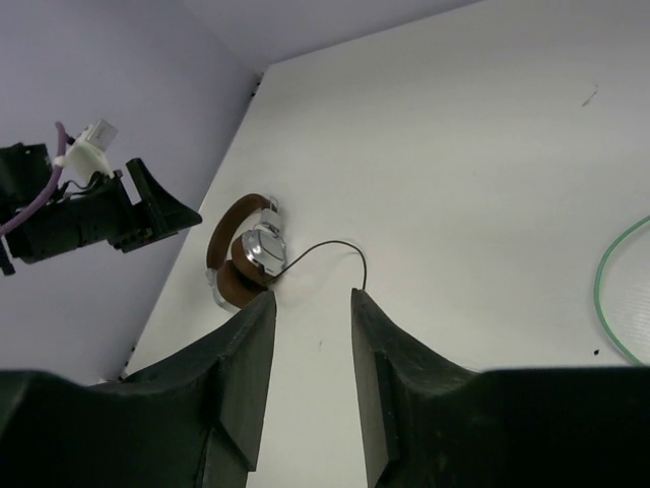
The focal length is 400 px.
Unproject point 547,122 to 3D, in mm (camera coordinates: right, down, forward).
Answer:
(226, -127, 406)

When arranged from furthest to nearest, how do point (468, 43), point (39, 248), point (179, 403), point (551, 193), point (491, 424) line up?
point (468, 43), point (39, 248), point (551, 193), point (179, 403), point (491, 424)

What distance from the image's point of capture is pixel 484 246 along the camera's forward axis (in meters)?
0.396

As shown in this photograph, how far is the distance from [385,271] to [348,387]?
133 mm

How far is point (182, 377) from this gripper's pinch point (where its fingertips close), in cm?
8.1

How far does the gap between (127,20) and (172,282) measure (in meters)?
0.485

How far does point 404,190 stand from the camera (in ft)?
1.607

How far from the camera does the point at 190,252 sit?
0.758 metres

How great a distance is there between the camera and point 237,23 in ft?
2.593

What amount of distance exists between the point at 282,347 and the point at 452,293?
23.0 cm

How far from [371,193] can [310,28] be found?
400mm

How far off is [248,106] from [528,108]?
655mm

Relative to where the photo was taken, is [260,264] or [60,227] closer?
[60,227]

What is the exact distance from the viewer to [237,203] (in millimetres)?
672

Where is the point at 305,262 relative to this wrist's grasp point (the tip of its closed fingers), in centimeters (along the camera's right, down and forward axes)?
(-2.5, 0.2, 40.1)

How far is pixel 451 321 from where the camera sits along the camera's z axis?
1.270 feet

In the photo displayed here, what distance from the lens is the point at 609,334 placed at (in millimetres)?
303

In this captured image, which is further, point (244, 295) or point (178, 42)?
point (178, 42)

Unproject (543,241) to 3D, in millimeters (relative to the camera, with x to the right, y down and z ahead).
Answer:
(197, -5, 362)

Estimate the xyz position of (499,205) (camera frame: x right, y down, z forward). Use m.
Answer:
(0.174, -0.041, 0.403)

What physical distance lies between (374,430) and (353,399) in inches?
14.47

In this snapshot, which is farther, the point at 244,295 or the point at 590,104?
the point at 244,295

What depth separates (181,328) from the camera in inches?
26.56

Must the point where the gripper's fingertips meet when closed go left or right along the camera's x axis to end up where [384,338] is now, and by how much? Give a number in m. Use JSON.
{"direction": "right", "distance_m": 0.019}

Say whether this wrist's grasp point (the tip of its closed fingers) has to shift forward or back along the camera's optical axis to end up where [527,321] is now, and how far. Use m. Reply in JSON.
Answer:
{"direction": "forward", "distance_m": 0.195}

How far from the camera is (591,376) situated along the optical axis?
33 millimetres

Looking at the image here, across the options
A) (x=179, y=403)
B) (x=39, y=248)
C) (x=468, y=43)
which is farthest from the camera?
(x=468, y=43)
